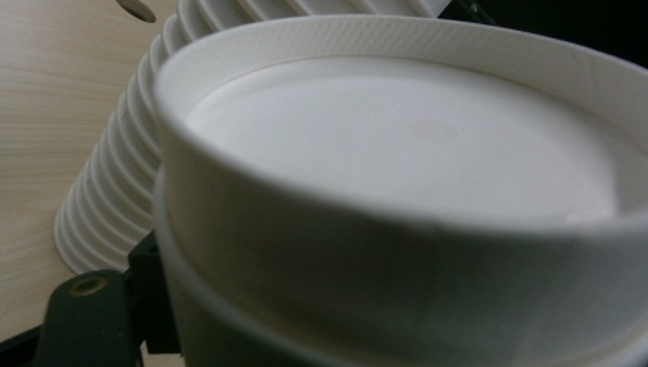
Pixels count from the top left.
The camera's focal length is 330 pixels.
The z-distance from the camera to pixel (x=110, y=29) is 36 cm.
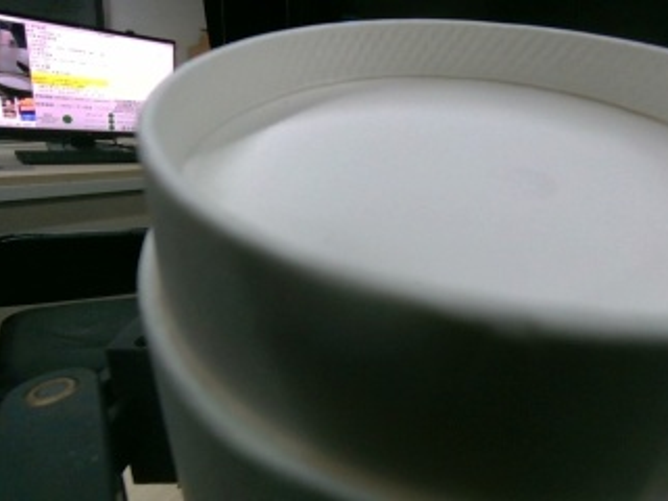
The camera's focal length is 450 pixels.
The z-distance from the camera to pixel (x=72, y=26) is 150 cm.
